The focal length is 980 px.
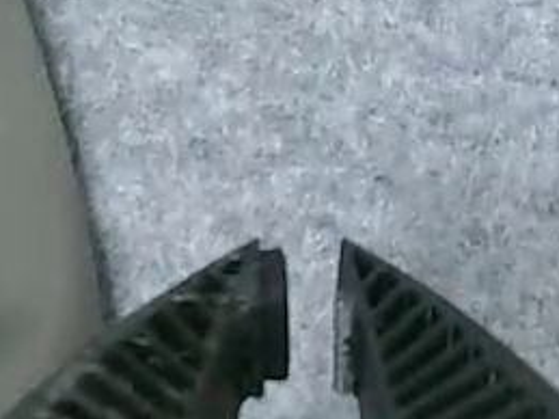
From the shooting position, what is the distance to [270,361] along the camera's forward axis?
12.7 cm

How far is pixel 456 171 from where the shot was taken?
16.6cm

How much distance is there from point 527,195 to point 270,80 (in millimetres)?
48

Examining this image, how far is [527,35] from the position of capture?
16.8 cm

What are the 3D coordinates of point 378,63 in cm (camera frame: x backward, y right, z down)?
(-16.6, 1.7, -2.5)

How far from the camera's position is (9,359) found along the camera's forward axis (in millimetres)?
162

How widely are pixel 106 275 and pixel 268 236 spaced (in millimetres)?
27

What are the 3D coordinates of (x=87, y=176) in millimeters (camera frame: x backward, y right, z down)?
(-164, -32, -6)

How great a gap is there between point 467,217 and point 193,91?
51 millimetres

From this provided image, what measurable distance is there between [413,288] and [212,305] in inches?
0.98

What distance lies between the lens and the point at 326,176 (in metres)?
0.17

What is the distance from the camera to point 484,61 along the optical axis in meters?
0.17

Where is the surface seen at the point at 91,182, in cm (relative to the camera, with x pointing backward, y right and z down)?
(-16.4, -3.1, -0.5)

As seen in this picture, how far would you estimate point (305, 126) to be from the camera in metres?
0.17

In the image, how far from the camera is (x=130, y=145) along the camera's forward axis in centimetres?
16.4

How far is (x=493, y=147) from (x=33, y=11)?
0.08 metres

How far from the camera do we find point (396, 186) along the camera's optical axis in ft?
0.54

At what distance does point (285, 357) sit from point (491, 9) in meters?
0.08
